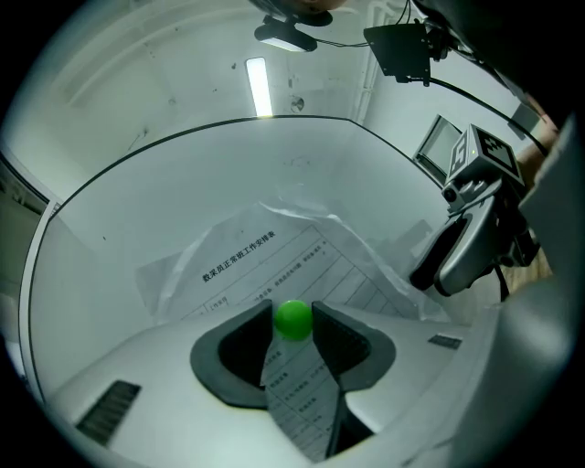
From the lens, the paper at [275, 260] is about 12.4 centimetres away.
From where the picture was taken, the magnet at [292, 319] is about 10.7 centimetres away.
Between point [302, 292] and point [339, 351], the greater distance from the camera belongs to point [302, 292].
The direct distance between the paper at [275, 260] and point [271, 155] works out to 18.4 centimetres.
